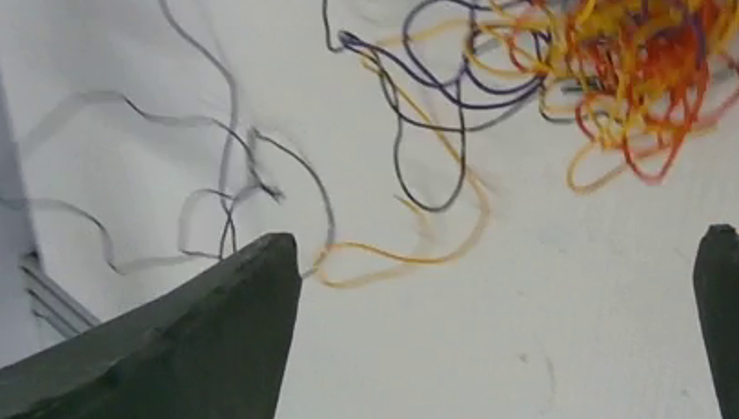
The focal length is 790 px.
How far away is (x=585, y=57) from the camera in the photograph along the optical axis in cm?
29.7

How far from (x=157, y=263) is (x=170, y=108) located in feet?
0.518

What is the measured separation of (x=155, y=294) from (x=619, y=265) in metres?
0.461

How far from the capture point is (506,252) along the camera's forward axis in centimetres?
36.9

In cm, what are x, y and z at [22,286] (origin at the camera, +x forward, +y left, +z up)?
(93.6, 37.2, -8.0)

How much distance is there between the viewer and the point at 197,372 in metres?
0.106

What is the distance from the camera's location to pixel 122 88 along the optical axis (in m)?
0.596

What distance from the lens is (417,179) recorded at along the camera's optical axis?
397 mm

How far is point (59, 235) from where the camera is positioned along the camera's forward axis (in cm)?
80.7

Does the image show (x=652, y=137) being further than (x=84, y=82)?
No

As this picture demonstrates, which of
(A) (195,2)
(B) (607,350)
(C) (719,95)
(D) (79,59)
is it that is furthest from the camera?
(D) (79,59)

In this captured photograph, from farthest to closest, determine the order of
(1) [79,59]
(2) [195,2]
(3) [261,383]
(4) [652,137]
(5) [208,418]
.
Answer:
(1) [79,59] > (2) [195,2] > (4) [652,137] > (3) [261,383] > (5) [208,418]

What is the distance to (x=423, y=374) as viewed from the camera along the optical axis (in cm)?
45.4

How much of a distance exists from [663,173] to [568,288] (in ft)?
0.261

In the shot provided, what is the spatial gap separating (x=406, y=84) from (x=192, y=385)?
0.288 m

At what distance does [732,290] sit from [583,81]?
0.194 metres

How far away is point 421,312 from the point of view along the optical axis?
43.5cm

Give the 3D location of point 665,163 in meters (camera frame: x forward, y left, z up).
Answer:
(0.288, -0.113, 0.018)

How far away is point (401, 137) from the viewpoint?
39.4 cm

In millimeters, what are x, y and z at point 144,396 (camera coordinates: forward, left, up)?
(92, 24, -20)

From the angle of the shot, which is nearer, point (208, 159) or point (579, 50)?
point (579, 50)

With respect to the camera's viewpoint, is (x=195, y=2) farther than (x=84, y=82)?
No

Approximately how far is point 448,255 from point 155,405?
1.025 ft
